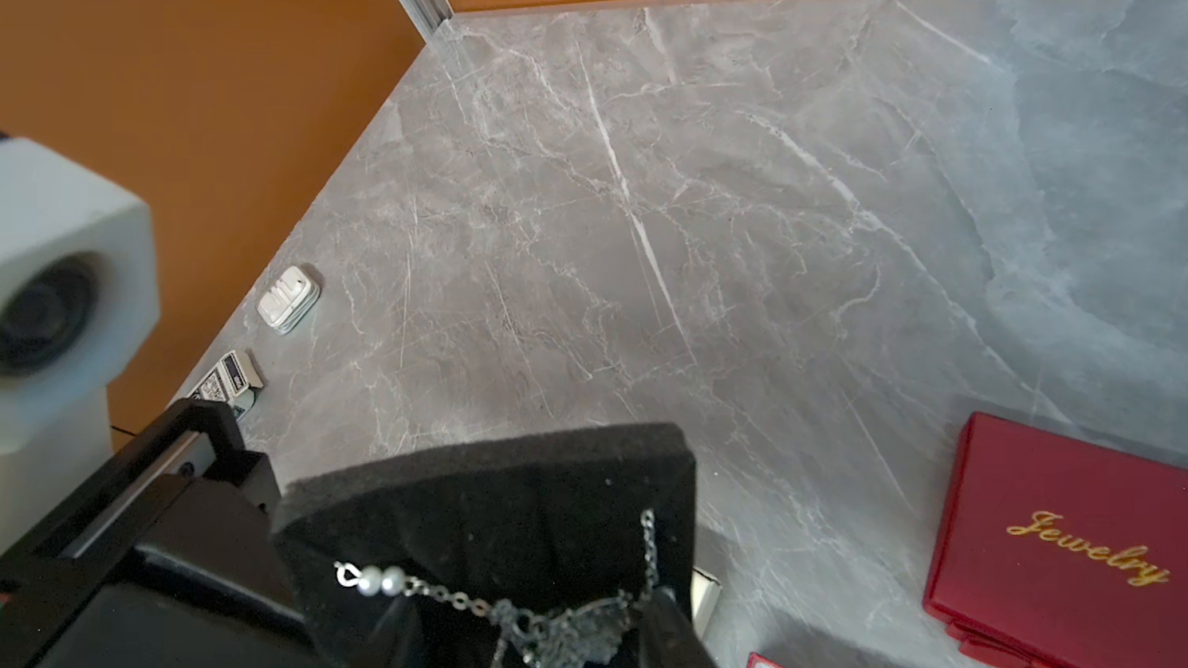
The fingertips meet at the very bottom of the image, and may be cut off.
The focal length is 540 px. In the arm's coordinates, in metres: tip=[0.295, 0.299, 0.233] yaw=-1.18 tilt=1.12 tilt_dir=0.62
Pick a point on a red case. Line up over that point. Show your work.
Red case: pixel (1049, 606)
Spot straight below the gripper: (533, 623)
Error right in the image: about 0.129 m
Error up in the image: about 0.022 m
Image right, in the arm's axes = (cos(yaw), sin(yaw)) = (cos(-1.18), sin(-1.18)) = (0.381, -0.925)
Image up, in the arm's axes = (-sin(yaw), cos(yaw)) = (0.925, 0.381)
Move = error right * image right + error up * image up = 0.129 * (0.381, -0.925) + 0.022 * (0.925, 0.381) = (0.069, -0.111) m
Target = tip + move = (0.295, 0.299) + (0.069, -0.111) = (0.364, 0.188) m
Distance to move = sqrt(0.069^2 + (-0.111)^2) = 0.131 m
Lined up before moving (within 0.02 m)? 0.131 >= 0.02, so no
